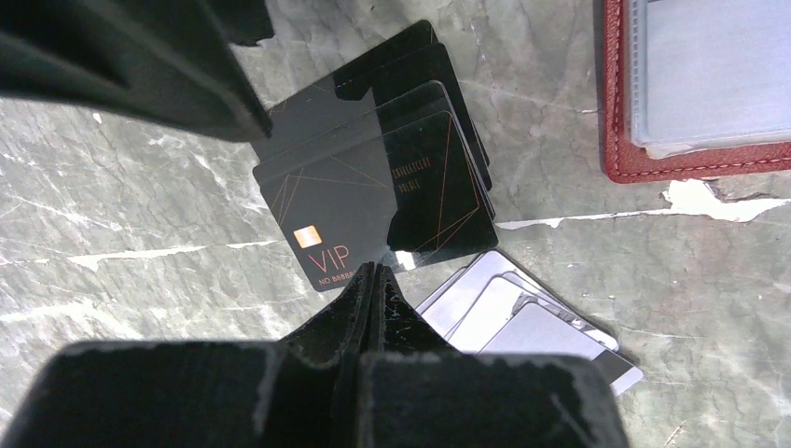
Quick check: is the black VIP credit card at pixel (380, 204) more than 0.12 m wide?
(A) Yes (B) No
(B)

Which side of the image would the black VIP credit card move toward on its way to the red card holder at pixel (630, 167), the left or the right?
(A) right (B) left
(A)

